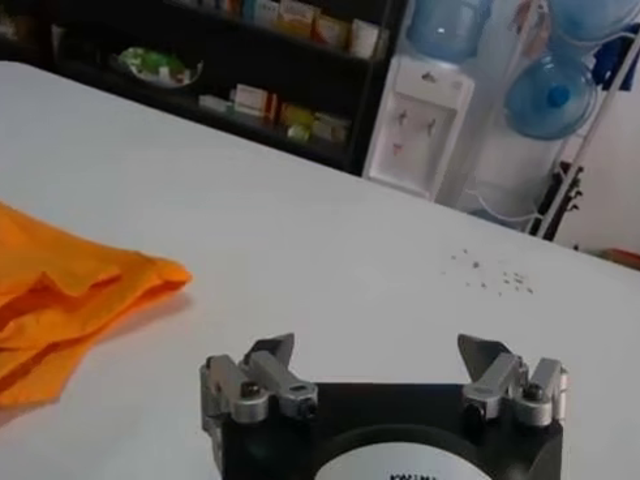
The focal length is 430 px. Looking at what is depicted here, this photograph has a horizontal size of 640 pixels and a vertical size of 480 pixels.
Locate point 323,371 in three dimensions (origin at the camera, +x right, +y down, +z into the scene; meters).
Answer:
(0.004, 0.102, 0.334)

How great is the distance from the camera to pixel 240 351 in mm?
337

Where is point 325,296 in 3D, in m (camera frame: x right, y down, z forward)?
(0.006, 0.055, 0.413)

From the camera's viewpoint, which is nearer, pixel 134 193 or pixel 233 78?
pixel 134 193

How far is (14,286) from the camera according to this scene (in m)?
0.331

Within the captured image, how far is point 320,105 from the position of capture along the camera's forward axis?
6.365 ft

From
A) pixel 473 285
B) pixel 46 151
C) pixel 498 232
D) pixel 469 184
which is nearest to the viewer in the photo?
pixel 473 285

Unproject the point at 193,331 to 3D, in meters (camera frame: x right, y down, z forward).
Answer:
(-0.099, 0.072, 0.346)

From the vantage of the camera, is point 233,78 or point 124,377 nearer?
point 124,377

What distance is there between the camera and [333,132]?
6.184 ft

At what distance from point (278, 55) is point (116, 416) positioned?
1.875m

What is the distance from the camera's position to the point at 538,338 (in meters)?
0.419

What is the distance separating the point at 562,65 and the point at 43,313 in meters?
1.592

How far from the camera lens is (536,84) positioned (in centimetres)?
134.5

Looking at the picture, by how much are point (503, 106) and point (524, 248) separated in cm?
106.0

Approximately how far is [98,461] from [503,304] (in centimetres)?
39.5

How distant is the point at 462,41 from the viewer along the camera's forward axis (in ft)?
4.677

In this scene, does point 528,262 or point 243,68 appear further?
point 243,68

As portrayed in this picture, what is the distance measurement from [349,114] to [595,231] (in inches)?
48.88

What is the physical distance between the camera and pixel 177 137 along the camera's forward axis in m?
0.671

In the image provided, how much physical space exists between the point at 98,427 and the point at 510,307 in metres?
0.396

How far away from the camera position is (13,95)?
26.66 inches

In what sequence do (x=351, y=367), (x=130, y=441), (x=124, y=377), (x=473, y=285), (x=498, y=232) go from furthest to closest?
(x=498, y=232)
(x=473, y=285)
(x=351, y=367)
(x=124, y=377)
(x=130, y=441)
